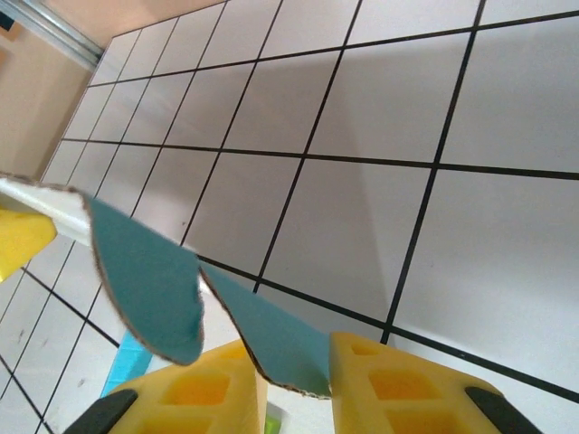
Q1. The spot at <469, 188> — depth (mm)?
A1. 199 mm

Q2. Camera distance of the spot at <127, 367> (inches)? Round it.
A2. 11 in

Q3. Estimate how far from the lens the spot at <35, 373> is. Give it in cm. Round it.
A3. 38 cm

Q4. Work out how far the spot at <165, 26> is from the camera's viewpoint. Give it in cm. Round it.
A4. 51 cm

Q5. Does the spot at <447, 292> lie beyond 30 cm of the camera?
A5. no

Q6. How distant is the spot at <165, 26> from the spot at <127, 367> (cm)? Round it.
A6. 45 cm

